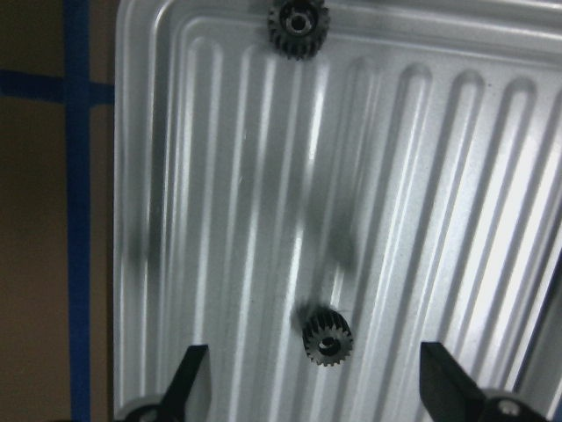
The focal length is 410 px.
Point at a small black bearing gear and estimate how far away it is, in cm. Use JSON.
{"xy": [297, 22], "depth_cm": 14.3}
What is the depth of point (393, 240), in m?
0.17
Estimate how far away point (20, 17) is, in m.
0.15
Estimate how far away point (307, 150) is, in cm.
16.5
